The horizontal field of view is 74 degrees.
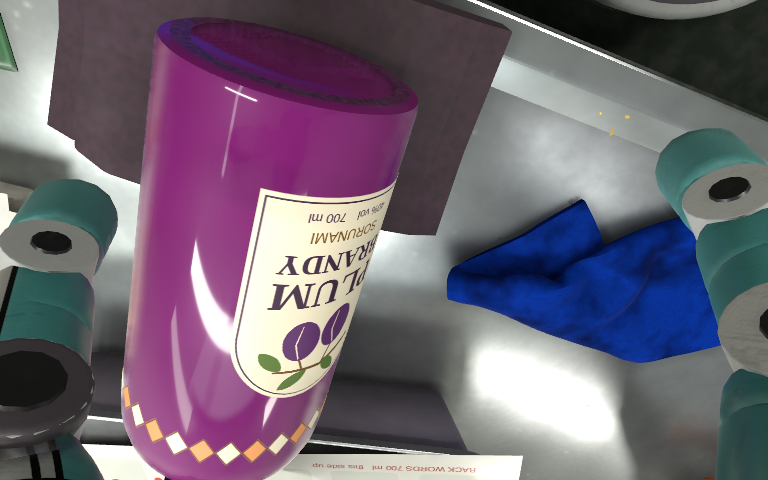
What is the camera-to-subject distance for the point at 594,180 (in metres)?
0.308

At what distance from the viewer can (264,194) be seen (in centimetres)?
13.9

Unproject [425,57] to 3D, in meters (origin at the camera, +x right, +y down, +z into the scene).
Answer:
(0.017, -0.073, 0.204)

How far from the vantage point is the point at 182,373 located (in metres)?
0.173

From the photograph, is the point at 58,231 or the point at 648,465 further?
the point at 648,465

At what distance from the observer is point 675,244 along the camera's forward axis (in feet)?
1.021

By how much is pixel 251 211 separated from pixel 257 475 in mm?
123

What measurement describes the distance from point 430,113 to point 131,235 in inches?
8.92

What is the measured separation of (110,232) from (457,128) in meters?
0.161

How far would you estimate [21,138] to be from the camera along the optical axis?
0.306 metres

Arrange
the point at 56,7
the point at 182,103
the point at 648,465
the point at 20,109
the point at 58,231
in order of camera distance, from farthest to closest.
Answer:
the point at 648,465, the point at 20,109, the point at 56,7, the point at 182,103, the point at 58,231

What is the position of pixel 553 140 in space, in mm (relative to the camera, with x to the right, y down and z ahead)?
(98, -58, 297)

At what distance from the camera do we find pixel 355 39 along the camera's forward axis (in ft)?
0.671

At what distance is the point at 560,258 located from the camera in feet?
1.067

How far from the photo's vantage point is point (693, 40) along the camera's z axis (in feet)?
3.252

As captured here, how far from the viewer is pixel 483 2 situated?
0.846 feet

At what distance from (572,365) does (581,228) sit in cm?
12.2

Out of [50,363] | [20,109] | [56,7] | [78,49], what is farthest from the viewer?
[20,109]

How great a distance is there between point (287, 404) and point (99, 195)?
118 millimetres

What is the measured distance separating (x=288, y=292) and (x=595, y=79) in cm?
20.9

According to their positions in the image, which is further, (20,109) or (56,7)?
(20,109)

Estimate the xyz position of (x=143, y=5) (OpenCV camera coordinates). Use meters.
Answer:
(-0.094, -0.091, 0.200)

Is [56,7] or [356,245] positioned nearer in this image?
[356,245]
